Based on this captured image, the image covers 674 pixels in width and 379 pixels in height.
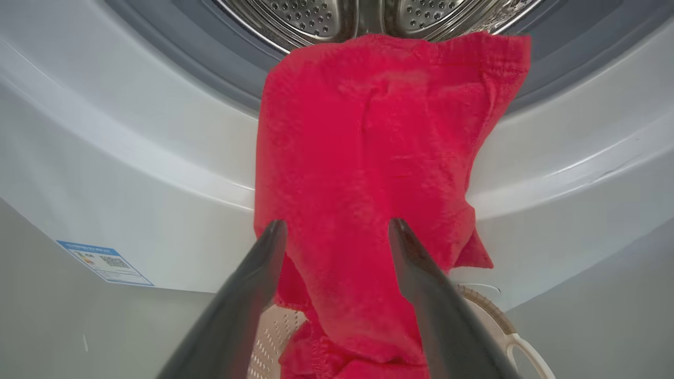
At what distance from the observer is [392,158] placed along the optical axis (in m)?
0.161

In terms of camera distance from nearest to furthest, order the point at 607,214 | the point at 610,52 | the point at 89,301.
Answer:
1. the point at 610,52
2. the point at 607,214
3. the point at 89,301

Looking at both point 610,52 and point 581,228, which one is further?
point 581,228

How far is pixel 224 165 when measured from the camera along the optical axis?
195mm

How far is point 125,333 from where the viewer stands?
12.62 inches

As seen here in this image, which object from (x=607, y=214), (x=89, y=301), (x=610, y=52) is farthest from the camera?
(x=89, y=301)

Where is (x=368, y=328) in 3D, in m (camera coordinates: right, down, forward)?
(0.023, 0.102, 0.178)

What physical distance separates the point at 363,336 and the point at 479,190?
0.141 meters

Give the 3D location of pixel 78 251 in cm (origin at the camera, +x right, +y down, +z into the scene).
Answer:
(-27.9, 7.6, 26.8)

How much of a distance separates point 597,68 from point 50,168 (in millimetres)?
360

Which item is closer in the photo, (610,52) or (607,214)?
(610,52)

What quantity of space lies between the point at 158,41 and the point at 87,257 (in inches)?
10.81

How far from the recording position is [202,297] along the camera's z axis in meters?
0.362

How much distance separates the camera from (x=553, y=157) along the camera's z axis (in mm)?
174

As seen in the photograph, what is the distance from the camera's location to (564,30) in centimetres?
13.0

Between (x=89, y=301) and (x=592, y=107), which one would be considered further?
(x=89, y=301)

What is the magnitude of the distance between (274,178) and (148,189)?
0.115 meters

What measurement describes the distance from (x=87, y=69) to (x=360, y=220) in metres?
0.183

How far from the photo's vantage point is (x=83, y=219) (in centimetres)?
22.2

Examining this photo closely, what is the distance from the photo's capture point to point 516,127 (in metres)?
0.165

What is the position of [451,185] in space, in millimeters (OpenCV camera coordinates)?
(72, 2, 158)

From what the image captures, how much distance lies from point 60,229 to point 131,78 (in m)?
0.200

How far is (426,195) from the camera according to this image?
0.161 meters
